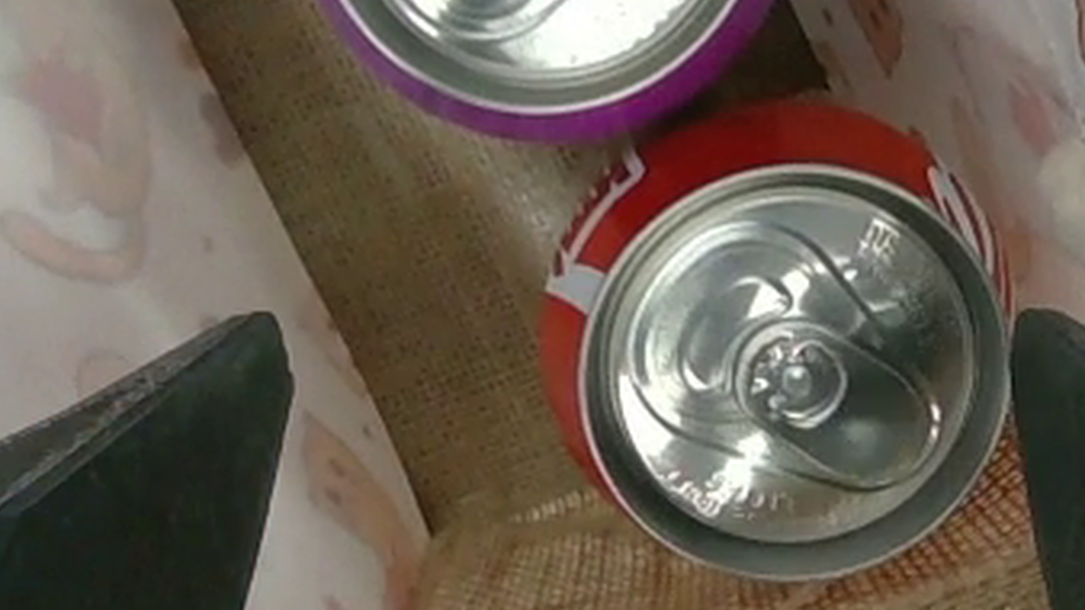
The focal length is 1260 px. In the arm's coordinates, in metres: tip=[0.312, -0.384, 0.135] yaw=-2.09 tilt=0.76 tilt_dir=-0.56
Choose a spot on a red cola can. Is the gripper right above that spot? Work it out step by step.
Red cola can: at (775, 296)
Where the gripper would land: (641, 336)
Gap right in the picture ≈ 0.017 m
Gap up in the picture ≈ 0.005 m
Picture right, in the arm's axes = (cos(yaw), sin(yaw)) = (cos(-2.09), sin(-2.09)) = (-0.496, -0.868)
Picture up, in the arm's axes = (-sin(yaw), cos(yaw)) = (0.868, -0.496)
Move = gap right × picture right + gap up × picture up = 0.017 × (-0.496, -0.868) + 0.005 × (0.868, -0.496) = (-0.004, -0.017) m
Goal = tip + move = (0.312, -0.384) + (-0.004, -0.017) = (0.308, -0.401) m
Length of the move = √((-0.004)² + (-0.017)²) = 0.017 m
Lined up (within 0.02 m)? 0.017 < 0.02, so yes
